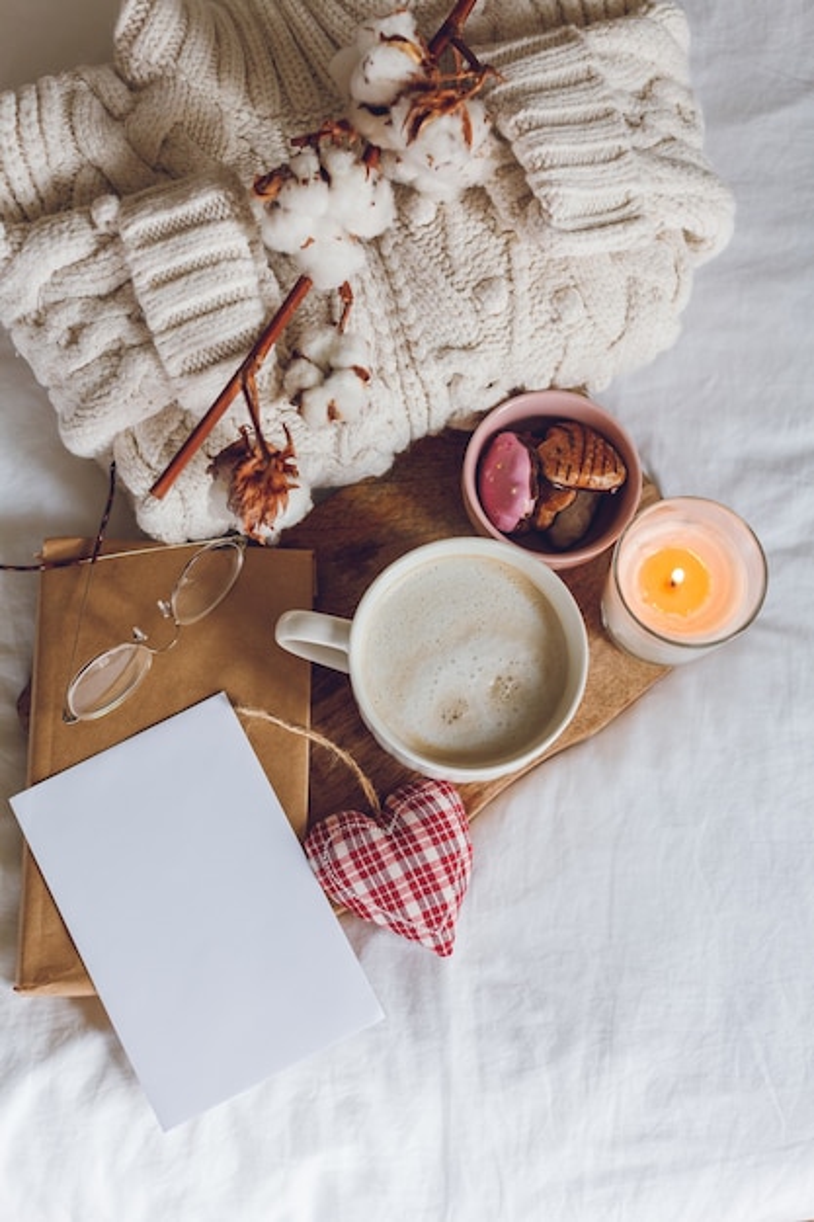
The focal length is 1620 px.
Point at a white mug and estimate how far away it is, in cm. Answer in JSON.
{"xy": [455, 658], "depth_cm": 74.0}
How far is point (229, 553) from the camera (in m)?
0.786
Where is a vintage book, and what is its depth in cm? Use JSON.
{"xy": [161, 695], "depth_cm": 78.3}
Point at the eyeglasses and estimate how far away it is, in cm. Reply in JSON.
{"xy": [137, 651], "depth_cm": 78.1}
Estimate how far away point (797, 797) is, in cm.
79.5
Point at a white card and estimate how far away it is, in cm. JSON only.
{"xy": [196, 908], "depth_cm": 76.6}
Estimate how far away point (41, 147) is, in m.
0.723
